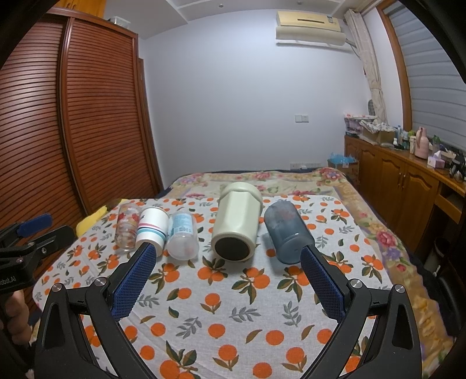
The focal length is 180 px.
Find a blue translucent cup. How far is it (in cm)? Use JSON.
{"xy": [287, 230], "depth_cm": 25.1}
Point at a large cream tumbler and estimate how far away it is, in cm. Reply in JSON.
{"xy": [236, 221], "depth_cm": 26.5}
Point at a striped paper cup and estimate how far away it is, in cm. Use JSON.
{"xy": [150, 227], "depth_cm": 29.8}
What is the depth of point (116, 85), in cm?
88.2
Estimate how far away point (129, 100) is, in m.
1.04
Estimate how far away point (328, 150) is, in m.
2.00
